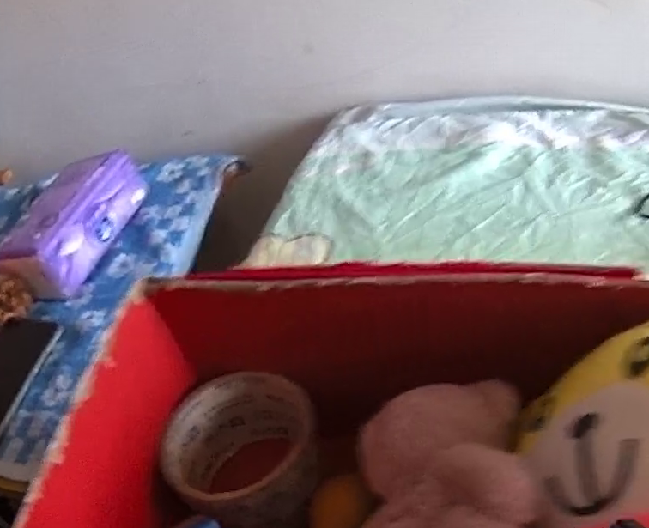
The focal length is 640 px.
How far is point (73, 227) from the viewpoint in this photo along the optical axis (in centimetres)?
58.6

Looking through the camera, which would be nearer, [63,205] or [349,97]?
[63,205]

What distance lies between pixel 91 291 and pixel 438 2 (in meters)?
0.444

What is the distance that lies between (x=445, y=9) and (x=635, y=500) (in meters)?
0.556

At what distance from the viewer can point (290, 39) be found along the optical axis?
27.26 inches

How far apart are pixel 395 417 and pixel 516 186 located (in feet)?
1.112

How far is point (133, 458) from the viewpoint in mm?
303

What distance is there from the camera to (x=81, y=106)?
0.826m

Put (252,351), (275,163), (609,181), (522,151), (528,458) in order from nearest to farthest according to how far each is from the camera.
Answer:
1. (528,458)
2. (252,351)
3. (609,181)
4. (522,151)
5. (275,163)

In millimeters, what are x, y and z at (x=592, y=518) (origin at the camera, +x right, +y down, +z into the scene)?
(91, 86, 192)

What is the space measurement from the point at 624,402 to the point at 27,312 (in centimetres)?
55.2

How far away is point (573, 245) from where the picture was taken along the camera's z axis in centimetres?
47.0

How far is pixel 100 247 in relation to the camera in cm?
61.7

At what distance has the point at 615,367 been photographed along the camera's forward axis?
223mm

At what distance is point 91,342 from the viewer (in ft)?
1.734

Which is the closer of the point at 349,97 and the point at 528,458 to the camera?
the point at 528,458

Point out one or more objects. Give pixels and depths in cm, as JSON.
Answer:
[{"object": "bed", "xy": [532, 186], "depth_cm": 53.9}, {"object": "red box", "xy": [94, 452], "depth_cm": 27.4}]

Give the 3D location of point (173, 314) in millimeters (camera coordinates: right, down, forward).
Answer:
(-80, 25, 334)
